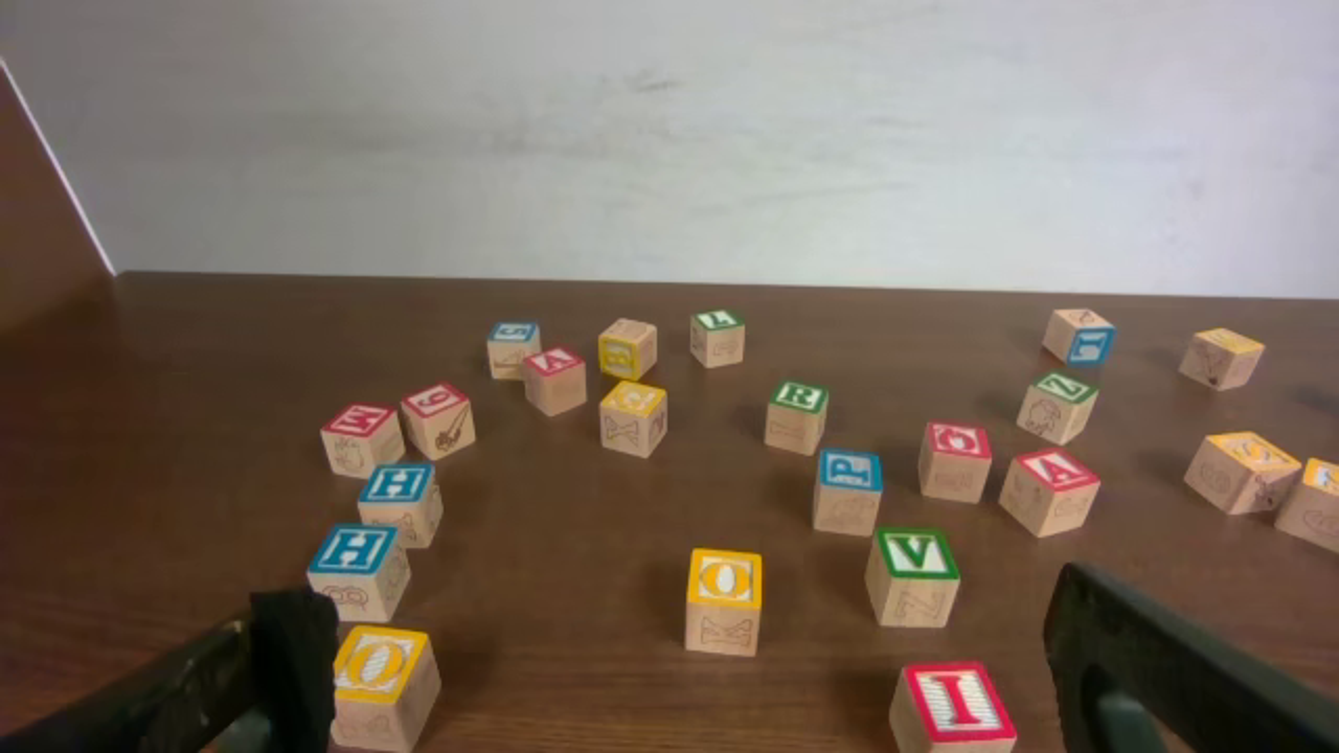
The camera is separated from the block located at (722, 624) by 28.0 cm.
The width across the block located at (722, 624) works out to 2.9 cm.
